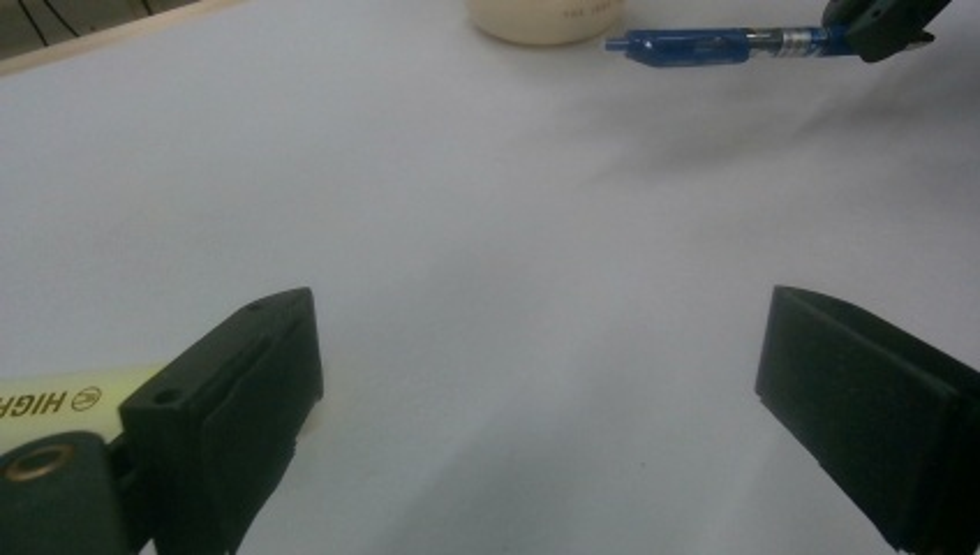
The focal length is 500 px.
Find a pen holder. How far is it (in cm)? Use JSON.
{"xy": [525, 21], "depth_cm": 28.4}
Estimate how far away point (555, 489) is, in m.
0.132
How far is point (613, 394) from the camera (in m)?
0.149
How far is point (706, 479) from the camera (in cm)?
13.2
